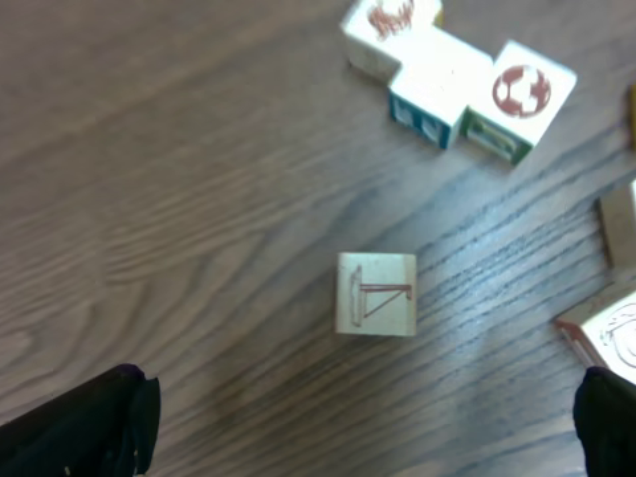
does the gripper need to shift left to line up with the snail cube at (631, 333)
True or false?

False.

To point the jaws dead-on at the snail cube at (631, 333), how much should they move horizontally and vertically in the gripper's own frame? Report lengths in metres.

0.096 metres right and 0.020 metres down.

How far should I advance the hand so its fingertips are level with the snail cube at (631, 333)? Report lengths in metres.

0.046 metres.

